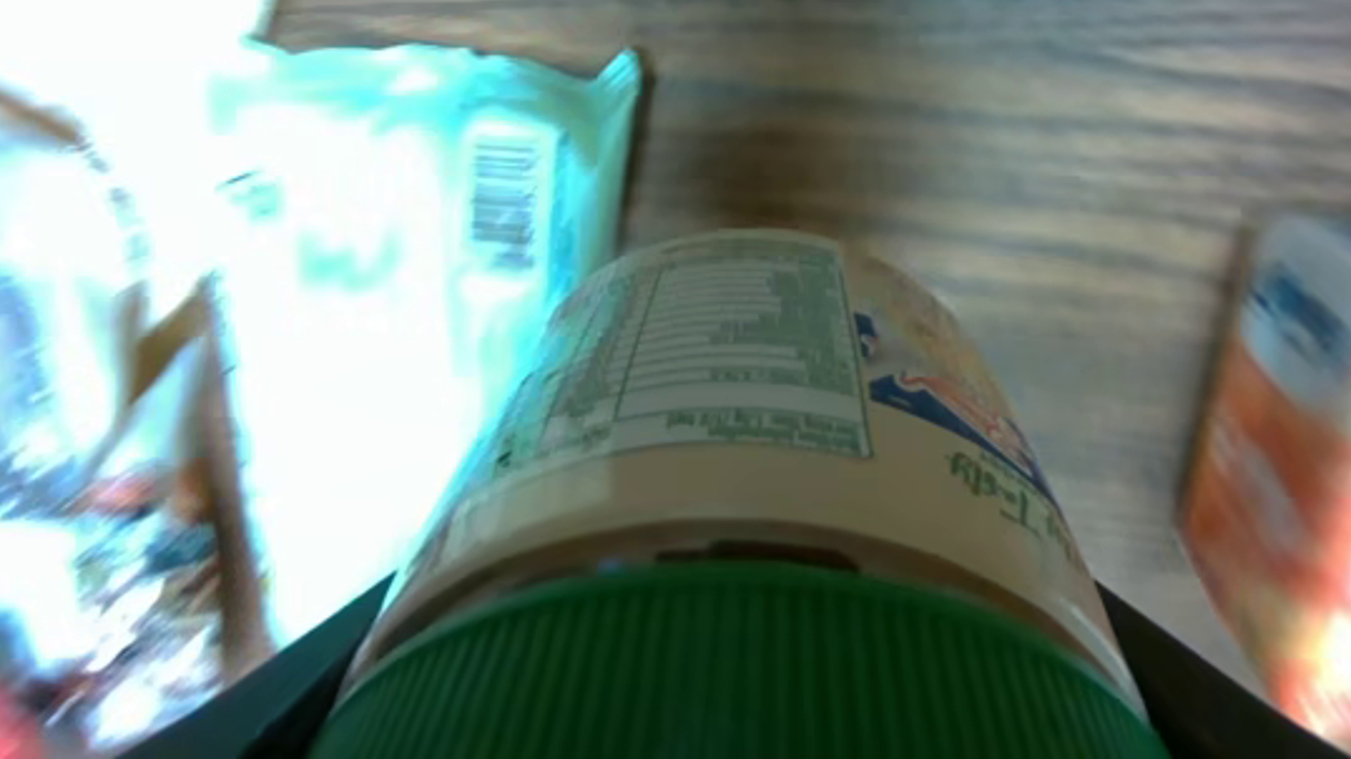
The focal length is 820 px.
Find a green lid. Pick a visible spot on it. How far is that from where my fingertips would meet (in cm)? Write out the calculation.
Where the fingertips would meet: pixel (749, 602), depth ≈ 9.5 cm
Green lid: pixel (684, 659), depth ≈ 4.9 cm
Ahead = object depth - fingertip depth = 4.9 - 9.5 = -4.6 cm
Right of the fingertips ≈ -0.4 cm
Down from the fingertips ≈ -1.4 cm
Total distance = √(ahead² + right² + down²) = √((-4.6)² + (-0.4)² + (-1.4)²) = 4.8 cm
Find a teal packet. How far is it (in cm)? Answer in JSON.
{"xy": [420, 169], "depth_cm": 14.3}
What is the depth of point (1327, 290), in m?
0.12
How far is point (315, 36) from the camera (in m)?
0.15
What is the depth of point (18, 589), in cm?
16.8
